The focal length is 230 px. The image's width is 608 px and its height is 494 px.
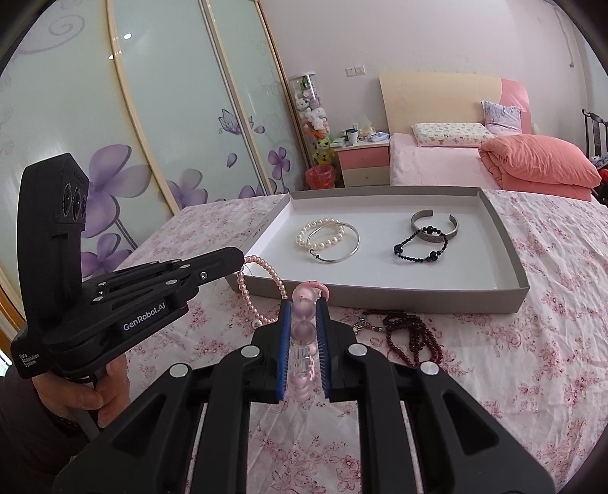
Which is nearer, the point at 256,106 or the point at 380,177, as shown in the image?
the point at 256,106

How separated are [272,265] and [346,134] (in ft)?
6.887

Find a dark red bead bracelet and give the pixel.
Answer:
[418,334]

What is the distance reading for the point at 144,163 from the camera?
2.630 ft

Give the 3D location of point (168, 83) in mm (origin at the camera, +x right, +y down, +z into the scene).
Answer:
(-717, -866, 856)

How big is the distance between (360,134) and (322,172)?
0.497 meters

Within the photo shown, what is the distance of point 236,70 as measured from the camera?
1.286 meters

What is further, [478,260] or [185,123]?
[185,123]

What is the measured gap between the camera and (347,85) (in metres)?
1.752

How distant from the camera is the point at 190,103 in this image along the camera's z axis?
40.46 inches

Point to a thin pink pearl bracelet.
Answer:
[276,281]

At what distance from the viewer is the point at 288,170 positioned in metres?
2.017

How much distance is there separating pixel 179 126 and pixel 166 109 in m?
0.129

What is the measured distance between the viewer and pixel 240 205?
527 mm

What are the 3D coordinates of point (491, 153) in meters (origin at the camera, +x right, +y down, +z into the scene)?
(1.087, -0.539, 0.950)

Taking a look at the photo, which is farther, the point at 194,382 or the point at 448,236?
the point at 448,236

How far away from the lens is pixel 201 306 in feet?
0.909

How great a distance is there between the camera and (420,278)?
22.4 cm

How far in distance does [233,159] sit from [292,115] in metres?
1.026

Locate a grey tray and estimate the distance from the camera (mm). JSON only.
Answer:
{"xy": [380, 300], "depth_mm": 195}
